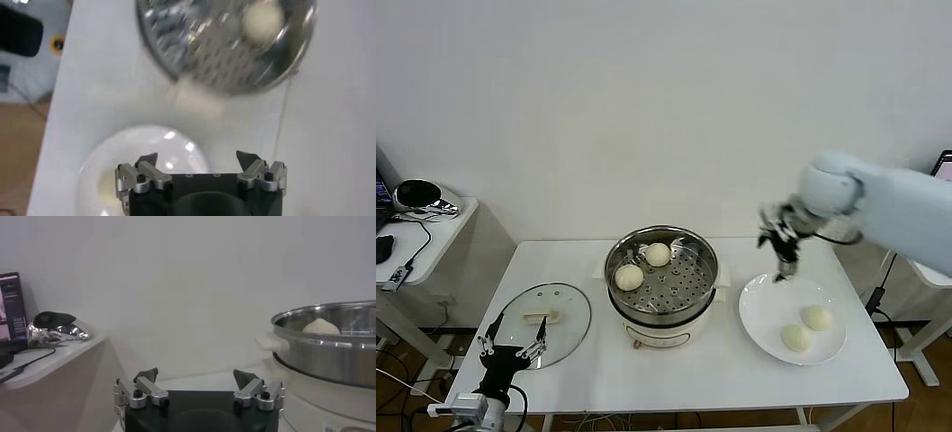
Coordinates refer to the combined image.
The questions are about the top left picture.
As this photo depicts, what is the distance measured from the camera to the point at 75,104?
0.426 metres

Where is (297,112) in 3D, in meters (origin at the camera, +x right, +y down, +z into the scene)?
(0.327, 0.002, 0.585)

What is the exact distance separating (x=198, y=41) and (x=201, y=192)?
10.95 inches

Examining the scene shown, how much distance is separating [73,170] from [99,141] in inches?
3.30

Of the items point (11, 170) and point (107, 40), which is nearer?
point (107, 40)

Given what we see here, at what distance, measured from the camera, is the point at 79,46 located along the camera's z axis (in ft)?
1.398

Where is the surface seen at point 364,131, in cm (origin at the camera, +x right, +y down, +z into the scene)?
(59.8, 6.9, 65.4)

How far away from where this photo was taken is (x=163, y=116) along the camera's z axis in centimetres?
47.9

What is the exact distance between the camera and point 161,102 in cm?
47.7

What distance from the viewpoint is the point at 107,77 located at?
44.2 cm

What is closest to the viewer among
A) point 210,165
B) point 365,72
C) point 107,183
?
point 107,183

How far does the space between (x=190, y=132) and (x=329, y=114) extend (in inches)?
18.38

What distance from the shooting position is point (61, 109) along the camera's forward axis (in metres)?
0.419

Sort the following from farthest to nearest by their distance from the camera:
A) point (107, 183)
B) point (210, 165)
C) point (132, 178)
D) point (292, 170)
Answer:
point (292, 170) > point (210, 165) > point (107, 183) > point (132, 178)

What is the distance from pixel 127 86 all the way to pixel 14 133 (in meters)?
0.999

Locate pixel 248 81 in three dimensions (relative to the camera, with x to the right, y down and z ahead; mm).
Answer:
(110, -57, 362)

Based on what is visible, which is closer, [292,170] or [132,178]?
[132,178]

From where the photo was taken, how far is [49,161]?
41.4cm

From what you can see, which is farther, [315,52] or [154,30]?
[315,52]

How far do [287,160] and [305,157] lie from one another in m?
0.068

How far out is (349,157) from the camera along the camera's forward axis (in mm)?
642

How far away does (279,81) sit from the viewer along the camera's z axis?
0.310 m

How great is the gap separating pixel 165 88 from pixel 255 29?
9.37 inches
